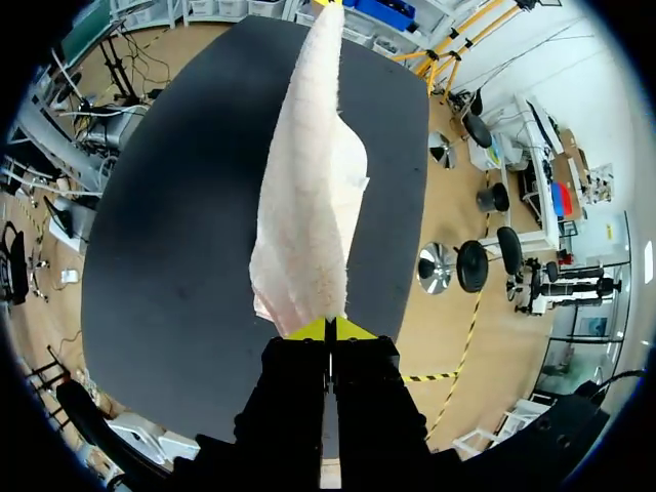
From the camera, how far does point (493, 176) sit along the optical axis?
1708 mm

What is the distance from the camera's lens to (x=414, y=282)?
129.5cm

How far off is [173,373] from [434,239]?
1.505 metres

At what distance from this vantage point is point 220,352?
0.304m

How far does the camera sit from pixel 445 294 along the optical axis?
4.477 ft

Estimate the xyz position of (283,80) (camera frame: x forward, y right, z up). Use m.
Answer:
(0.390, -0.116, 0.380)

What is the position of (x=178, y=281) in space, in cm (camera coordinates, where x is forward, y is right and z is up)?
(29.7, -26.4, -6.5)

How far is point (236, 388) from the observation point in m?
0.301

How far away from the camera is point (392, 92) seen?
48.3cm

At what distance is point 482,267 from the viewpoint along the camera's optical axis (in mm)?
1043

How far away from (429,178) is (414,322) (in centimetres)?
101.7

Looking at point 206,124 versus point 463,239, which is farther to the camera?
point 463,239

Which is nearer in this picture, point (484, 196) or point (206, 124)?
point (206, 124)

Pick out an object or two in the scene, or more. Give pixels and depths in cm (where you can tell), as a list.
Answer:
- towel (314, 173)
- table (173, 226): 30.2 cm

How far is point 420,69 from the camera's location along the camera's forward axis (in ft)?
4.101

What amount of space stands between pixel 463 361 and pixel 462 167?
1.676 meters

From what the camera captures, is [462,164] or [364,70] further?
[462,164]

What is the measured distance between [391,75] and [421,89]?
4.71 inches
